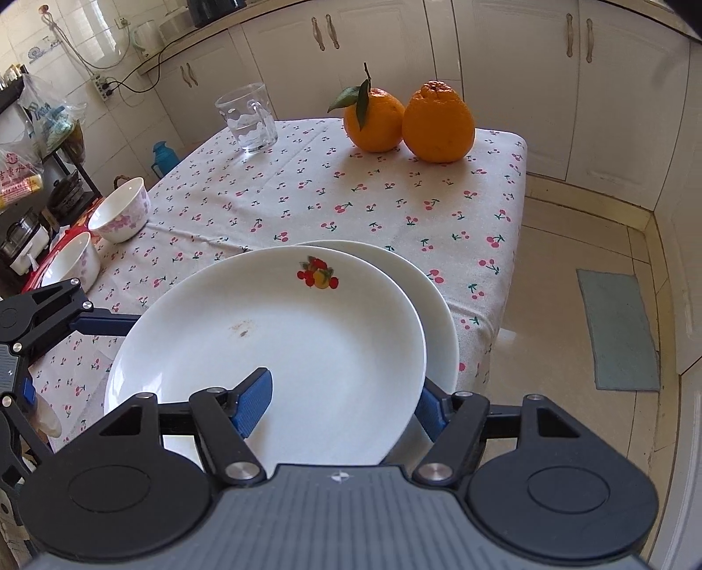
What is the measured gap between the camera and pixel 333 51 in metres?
0.920

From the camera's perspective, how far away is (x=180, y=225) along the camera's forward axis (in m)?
0.380

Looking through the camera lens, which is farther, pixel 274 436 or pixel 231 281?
pixel 231 281

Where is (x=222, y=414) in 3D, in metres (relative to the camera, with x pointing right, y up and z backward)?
(-0.032, -0.031, -0.081)

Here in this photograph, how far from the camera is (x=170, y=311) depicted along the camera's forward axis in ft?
0.597

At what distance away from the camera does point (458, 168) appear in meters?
0.318

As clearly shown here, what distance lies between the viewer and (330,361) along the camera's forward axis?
168mm

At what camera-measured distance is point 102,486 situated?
43 mm

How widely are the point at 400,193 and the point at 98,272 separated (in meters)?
0.407

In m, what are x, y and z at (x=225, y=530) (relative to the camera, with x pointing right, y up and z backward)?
(-0.018, -0.037, -0.041)

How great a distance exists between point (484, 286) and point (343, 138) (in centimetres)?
30.1

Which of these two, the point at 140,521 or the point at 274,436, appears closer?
the point at 140,521

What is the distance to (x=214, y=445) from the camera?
0.212ft

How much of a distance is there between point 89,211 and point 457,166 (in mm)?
822

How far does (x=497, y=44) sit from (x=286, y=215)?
0.895 meters

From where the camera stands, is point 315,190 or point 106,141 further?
point 106,141

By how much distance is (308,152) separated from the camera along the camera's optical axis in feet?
1.337
